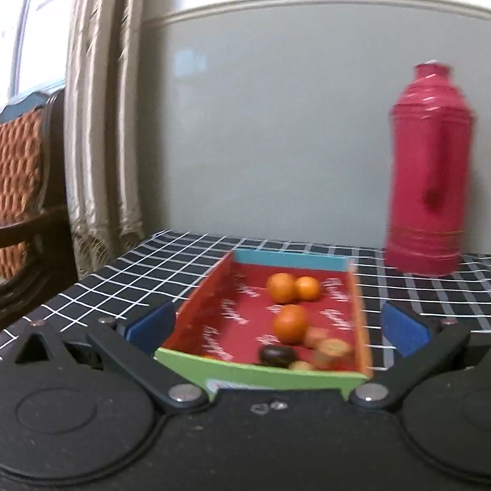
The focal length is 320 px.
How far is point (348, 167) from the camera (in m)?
0.63
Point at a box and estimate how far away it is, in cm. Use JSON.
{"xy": [224, 321], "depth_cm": 36.1}
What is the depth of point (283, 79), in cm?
61.6
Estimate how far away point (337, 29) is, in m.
0.56
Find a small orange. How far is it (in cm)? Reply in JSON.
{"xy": [290, 323], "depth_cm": 31.0}
